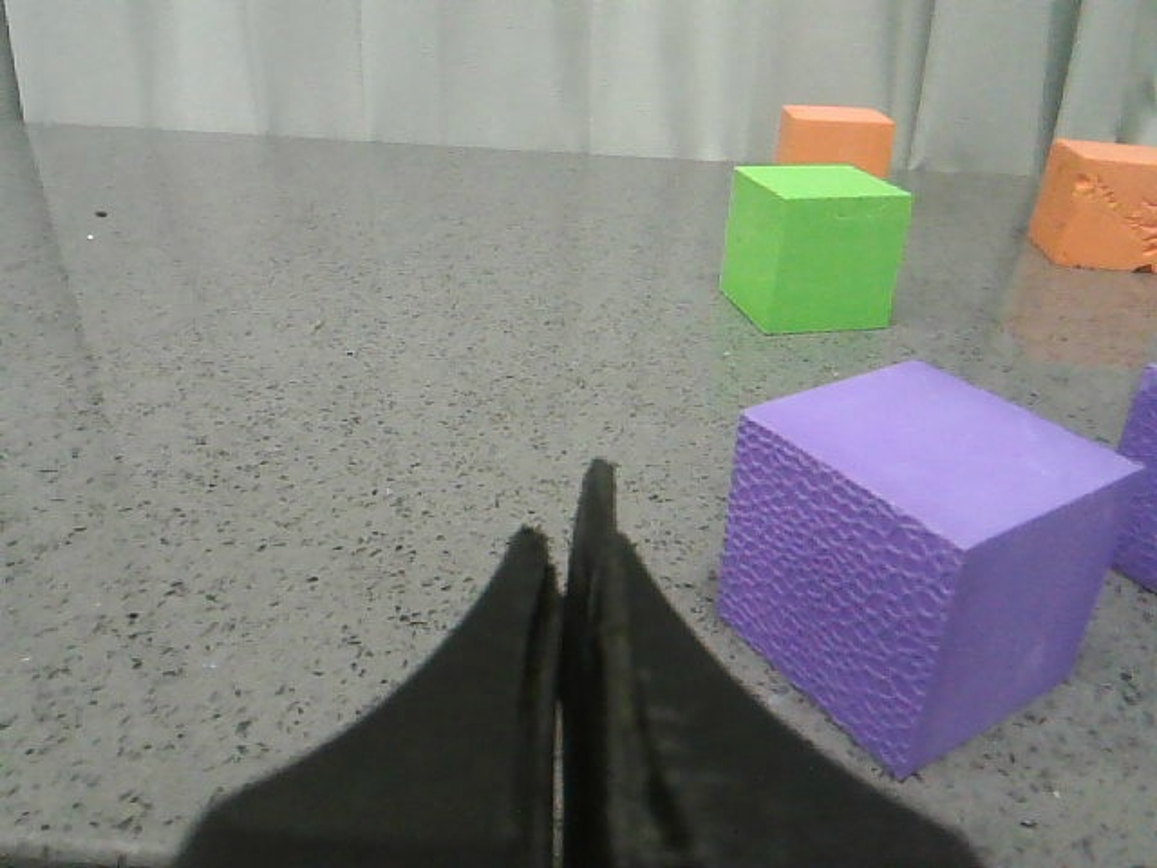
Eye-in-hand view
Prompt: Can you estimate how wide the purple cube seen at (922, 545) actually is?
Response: 8.5 cm

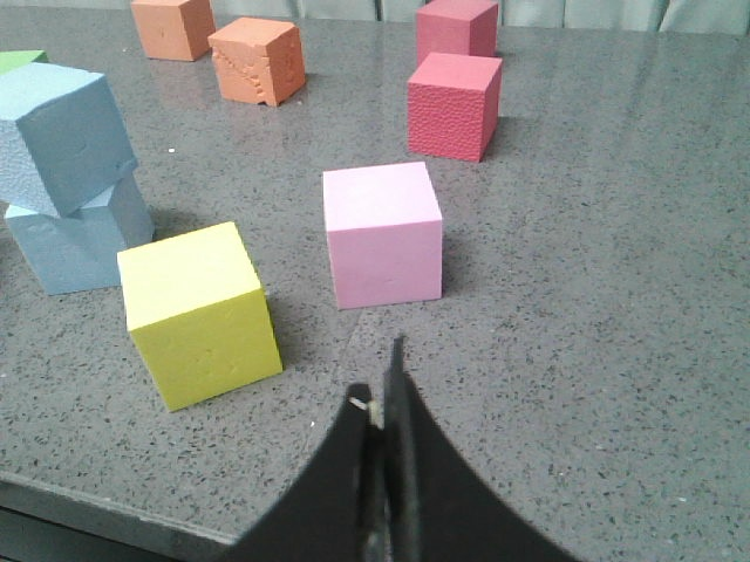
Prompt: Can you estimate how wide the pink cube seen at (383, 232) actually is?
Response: 6.1 cm

